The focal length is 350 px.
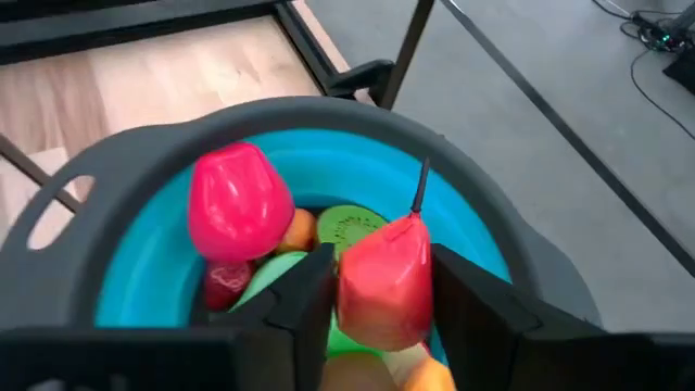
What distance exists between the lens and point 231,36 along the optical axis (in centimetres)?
37.6

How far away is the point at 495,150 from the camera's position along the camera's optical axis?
4.997ft

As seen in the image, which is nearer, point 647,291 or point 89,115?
point 89,115

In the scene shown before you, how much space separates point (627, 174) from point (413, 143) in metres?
1.857

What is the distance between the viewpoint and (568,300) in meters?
0.156

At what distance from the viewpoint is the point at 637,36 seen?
84.27 inches

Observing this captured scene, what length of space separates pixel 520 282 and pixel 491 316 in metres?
0.115

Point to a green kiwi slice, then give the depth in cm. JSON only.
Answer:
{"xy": [358, 226], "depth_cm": 20.8}

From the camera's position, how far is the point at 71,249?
0.132 metres

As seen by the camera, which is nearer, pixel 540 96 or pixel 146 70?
pixel 146 70

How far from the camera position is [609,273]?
52.34 inches

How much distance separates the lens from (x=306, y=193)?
0.215 meters

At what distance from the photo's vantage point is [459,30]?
1.873m

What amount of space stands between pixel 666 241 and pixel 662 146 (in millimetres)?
556

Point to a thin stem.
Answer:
(419, 189)

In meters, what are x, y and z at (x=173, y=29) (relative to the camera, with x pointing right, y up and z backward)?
(-0.181, 0.174, -0.363)

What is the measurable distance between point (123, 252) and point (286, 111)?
9.9 centimetres

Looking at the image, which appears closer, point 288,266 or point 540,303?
point 540,303

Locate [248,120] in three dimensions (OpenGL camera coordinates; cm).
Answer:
(-5.0, 3.9, -17.6)
